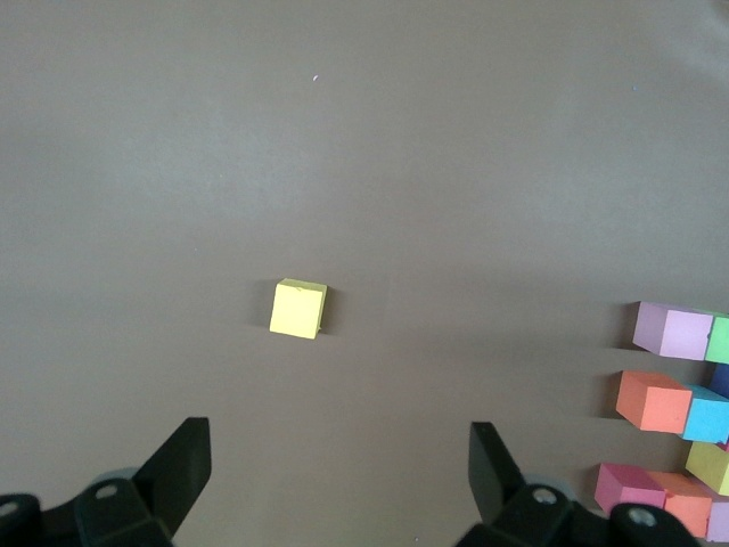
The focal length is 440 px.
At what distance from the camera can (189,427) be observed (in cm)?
13.7

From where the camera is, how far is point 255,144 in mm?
591

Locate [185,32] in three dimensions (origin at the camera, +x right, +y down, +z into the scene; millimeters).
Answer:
(-239, -321, 571)

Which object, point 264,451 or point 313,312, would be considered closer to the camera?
point 313,312

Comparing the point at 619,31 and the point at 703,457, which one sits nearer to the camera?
the point at 619,31

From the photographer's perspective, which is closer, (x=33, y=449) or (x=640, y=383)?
(x=640, y=383)

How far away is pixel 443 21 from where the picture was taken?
0.570 meters

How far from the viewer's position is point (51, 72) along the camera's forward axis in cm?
57.8

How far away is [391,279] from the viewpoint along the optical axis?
618 millimetres

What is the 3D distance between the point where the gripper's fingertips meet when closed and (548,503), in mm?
82

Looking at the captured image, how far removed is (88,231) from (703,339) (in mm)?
836

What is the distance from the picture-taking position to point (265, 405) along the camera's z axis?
643 millimetres

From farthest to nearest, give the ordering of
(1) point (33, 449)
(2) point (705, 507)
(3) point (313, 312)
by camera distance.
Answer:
(1) point (33, 449) > (2) point (705, 507) > (3) point (313, 312)

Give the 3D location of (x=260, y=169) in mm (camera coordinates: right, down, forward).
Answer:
(-146, -148, 596)

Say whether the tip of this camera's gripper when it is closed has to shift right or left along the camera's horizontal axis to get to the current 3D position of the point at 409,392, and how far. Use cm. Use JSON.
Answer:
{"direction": "right", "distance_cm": 7.0}

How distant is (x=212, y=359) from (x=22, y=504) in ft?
1.834

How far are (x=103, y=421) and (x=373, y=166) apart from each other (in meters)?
0.539

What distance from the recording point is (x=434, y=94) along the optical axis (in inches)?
22.96

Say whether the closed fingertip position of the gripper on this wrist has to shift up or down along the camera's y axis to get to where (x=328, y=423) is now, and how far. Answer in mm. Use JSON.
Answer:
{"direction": "down", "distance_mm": 150}

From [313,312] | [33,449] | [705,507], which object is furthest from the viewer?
[33,449]

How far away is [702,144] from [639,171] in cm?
9.0

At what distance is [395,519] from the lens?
2.192 ft

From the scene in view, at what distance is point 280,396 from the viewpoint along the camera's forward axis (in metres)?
0.641

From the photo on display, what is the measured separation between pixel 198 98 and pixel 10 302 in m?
0.394

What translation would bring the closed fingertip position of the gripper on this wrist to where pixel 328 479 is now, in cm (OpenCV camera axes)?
(-4.9, 23.9, 49.5)

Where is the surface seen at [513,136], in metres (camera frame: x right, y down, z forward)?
(0.195, -0.191, 0.591)

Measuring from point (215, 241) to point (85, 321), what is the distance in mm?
224
